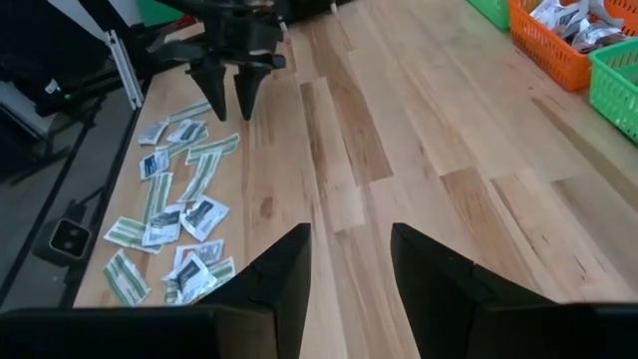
To turn away from the green basket located at (614, 59), should the wrist camera pan right or left? Answer in JSON. -> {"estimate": "left"}
Panning which way, right or left, would be sensible if you want the green basket located at (614, 59) centred in the shot? Answer in JSON. -> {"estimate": "right"}
